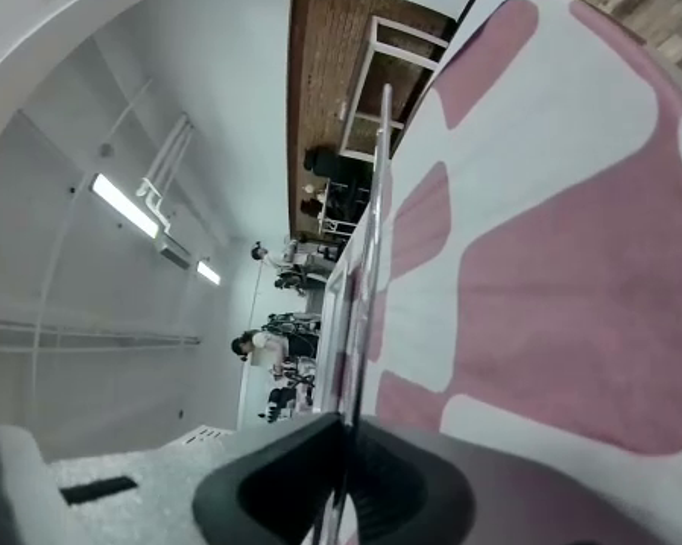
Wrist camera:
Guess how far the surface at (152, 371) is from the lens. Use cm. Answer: 311.3 centimeters
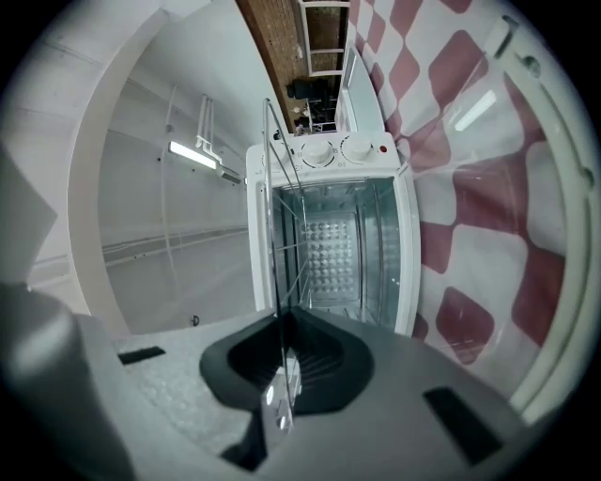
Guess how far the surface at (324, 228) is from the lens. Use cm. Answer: 43.5 centimeters
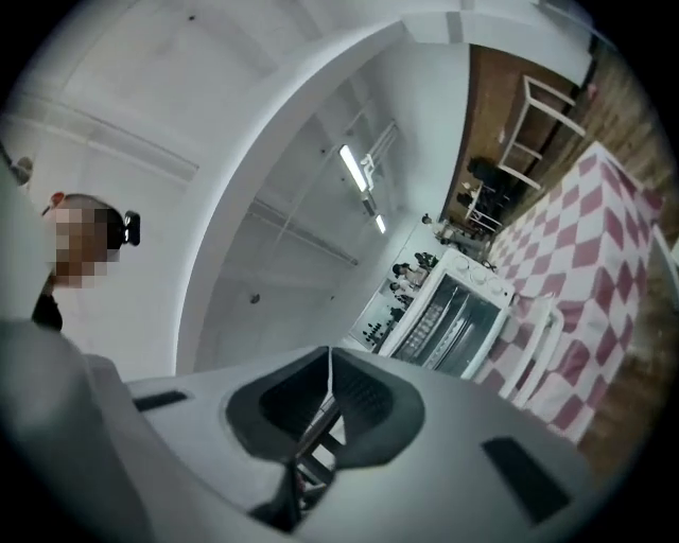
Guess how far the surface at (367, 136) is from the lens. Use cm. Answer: 263.4 centimeters
